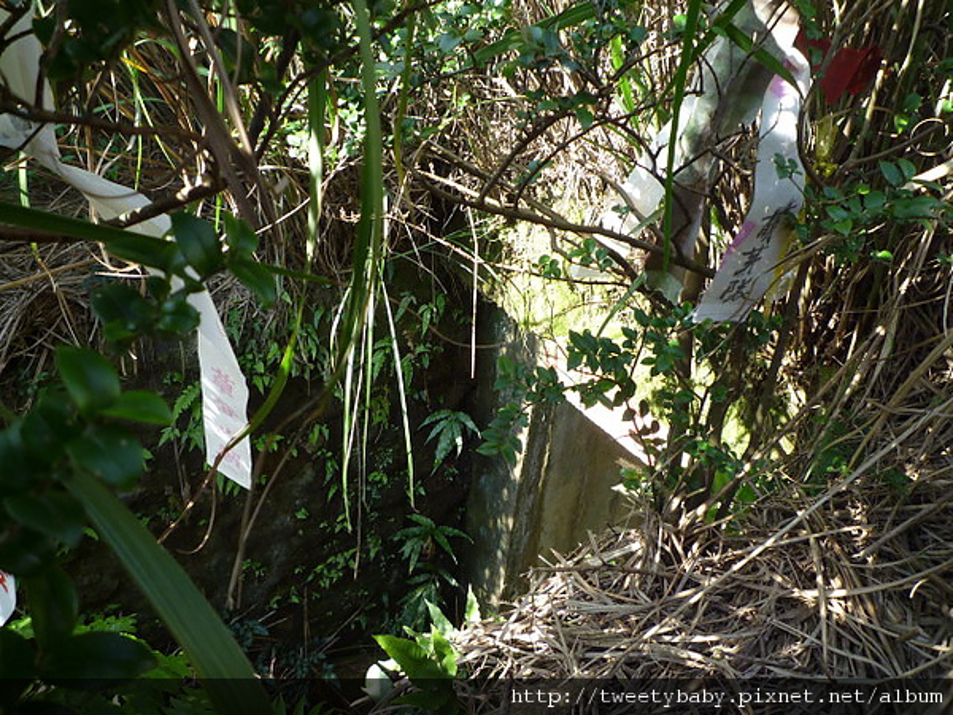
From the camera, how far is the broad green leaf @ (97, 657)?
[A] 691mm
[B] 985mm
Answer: A
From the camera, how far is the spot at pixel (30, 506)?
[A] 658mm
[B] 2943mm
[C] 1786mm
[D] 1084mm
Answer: A
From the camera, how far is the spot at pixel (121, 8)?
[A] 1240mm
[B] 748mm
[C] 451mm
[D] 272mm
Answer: B
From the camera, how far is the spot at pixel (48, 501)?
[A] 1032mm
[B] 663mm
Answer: B
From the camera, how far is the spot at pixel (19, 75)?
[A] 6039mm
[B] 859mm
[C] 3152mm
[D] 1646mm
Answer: B
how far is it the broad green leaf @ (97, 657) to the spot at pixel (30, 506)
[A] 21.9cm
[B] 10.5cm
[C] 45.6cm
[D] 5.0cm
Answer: B
